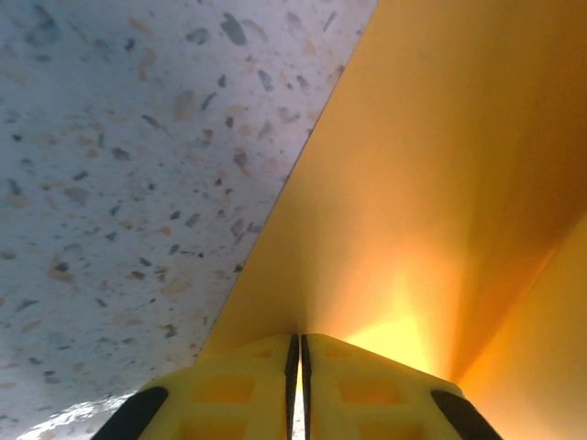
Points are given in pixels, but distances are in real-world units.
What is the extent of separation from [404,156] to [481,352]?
8.0 cm

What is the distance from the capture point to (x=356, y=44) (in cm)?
6.7

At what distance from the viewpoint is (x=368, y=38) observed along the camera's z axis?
0.067 metres

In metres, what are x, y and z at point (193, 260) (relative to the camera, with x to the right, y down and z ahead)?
(-0.020, 0.008, 0.073)

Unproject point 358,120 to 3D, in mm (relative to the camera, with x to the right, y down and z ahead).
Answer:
(13, -20, 73)

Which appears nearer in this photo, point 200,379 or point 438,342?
point 200,379

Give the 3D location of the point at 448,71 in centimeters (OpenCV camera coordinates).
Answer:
(3.2, -3.1, 7.4)

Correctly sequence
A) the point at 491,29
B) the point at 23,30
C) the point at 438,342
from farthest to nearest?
the point at 438,342
the point at 491,29
the point at 23,30

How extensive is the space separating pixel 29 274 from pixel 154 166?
2.9 centimetres

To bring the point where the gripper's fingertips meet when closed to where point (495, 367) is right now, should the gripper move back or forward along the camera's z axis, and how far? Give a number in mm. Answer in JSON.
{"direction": "forward", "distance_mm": 21}

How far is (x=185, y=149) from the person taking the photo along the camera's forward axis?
6.3cm

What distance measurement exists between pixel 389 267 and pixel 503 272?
4.1 centimetres

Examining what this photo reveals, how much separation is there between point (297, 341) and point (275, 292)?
15 mm

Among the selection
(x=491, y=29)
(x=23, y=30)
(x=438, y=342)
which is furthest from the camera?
(x=438, y=342)

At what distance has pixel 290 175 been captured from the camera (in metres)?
0.073

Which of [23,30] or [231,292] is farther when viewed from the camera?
[231,292]

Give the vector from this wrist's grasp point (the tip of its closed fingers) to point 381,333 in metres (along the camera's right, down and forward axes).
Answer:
(0.023, -0.002, 0.007)

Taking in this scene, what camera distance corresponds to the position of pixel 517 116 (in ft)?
0.278

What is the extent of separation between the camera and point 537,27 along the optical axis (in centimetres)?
7.7

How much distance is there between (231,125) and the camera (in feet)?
0.211

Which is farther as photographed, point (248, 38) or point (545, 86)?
point (545, 86)

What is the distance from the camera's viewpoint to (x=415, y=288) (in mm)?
97

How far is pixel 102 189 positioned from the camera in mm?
61

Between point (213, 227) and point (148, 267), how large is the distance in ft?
0.048

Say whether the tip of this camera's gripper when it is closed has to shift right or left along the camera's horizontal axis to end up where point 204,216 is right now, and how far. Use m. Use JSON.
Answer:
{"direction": "left", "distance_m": 0.019}

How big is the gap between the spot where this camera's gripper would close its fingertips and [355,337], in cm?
1.6
